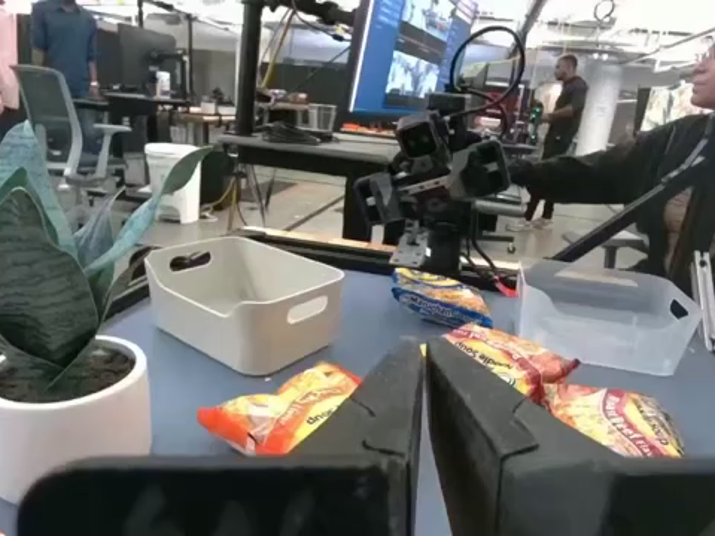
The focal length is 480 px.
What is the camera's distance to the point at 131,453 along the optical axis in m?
0.336

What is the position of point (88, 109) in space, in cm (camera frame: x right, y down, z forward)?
(-193.7, -114.4, 355.7)

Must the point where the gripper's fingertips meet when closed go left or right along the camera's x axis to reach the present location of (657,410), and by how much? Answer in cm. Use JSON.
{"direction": "right", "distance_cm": 22.4}

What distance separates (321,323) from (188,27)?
441.3 cm

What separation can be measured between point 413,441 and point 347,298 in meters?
0.601

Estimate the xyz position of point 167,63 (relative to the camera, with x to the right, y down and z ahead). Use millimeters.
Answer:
(-1613, -1744, 4178)

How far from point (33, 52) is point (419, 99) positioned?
3299 millimetres

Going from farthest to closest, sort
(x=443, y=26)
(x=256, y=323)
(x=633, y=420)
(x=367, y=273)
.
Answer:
(x=443, y=26) > (x=367, y=273) > (x=256, y=323) > (x=633, y=420)

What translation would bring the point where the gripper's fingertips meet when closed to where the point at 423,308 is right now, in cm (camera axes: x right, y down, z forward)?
(6.8, 3.1, 48.9)

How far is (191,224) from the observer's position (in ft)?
12.679

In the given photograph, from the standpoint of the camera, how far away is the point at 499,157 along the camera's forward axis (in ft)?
1.803

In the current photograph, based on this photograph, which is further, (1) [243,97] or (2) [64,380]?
(1) [243,97]

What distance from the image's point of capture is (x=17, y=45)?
3299 mm

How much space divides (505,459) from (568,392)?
15.79 inches

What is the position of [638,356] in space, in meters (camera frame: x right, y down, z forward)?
(0.313, 0.099, 0.520)

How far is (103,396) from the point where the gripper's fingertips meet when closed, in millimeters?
266

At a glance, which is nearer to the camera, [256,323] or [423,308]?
[256,323]

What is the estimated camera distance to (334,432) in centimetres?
6.4

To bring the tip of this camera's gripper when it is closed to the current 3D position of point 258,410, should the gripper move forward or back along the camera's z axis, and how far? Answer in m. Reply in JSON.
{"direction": "forward", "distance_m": 0.247}

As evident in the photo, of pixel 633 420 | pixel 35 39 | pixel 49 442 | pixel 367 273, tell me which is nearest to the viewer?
pixel 49 442

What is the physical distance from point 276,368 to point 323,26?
1115mm

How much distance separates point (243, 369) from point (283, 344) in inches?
1.74

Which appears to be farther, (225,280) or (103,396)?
(225,280)

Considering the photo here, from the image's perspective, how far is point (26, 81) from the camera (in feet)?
10.707

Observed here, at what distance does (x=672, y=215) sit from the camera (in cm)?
71.1

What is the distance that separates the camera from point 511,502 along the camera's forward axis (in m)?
0.055

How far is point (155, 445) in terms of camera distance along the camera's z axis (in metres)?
0.366
